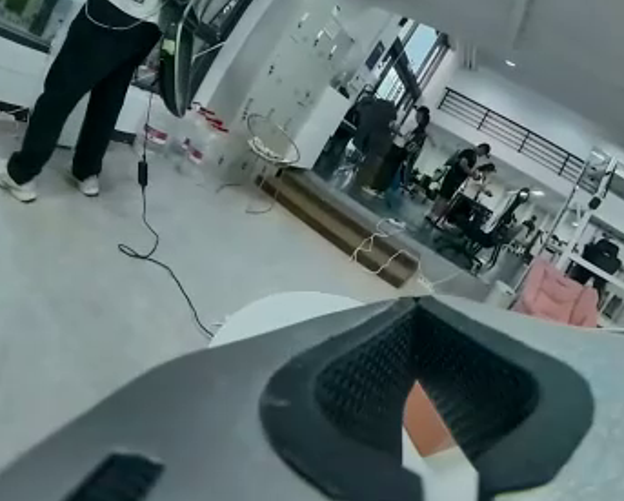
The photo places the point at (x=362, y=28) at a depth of 10 ft.
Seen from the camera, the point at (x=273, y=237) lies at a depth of 8 ft.
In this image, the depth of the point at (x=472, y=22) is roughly 7 ft.
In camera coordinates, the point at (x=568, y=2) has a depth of 3 ft.
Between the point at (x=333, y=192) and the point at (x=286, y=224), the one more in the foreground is the point at (x=286, y=224).
